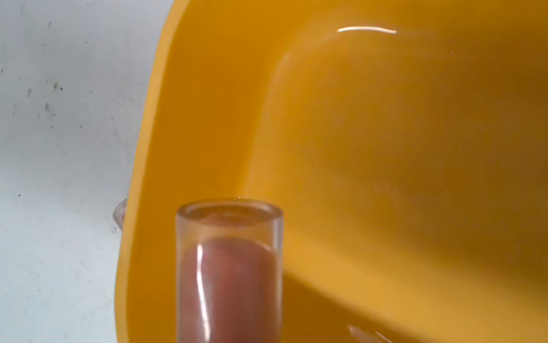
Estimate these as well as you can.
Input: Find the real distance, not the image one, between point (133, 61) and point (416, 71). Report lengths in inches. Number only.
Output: 5.6
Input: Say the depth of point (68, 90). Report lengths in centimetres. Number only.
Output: 23.2
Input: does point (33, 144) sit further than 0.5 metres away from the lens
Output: nope
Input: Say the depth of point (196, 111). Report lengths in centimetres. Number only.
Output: 13.8
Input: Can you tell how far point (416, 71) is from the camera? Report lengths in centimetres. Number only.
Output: 15.2
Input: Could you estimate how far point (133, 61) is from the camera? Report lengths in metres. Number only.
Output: 0.210
